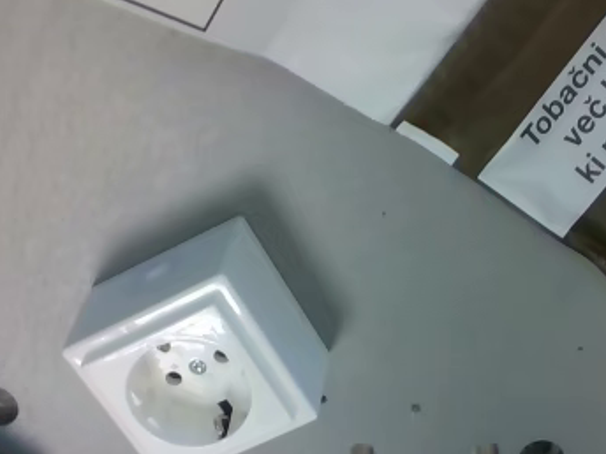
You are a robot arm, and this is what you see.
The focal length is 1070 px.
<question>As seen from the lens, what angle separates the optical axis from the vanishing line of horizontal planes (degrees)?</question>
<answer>67°</answer>
